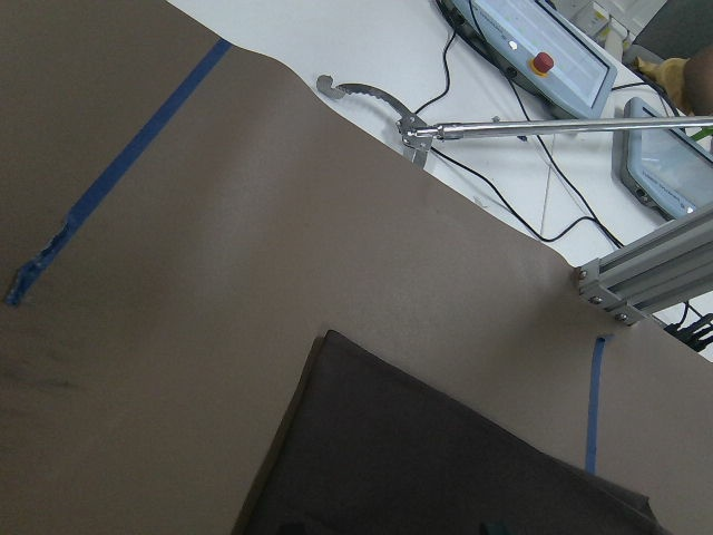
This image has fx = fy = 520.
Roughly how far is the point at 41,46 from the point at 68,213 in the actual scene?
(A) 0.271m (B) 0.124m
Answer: (B)
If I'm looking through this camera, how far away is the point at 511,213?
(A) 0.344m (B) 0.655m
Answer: (B)
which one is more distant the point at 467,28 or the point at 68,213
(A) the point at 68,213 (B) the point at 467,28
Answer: (B)
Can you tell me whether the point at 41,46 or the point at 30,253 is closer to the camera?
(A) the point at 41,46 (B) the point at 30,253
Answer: (B)
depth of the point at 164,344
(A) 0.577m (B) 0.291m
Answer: (B)
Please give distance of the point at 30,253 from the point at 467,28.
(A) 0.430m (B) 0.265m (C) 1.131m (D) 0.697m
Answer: (D)
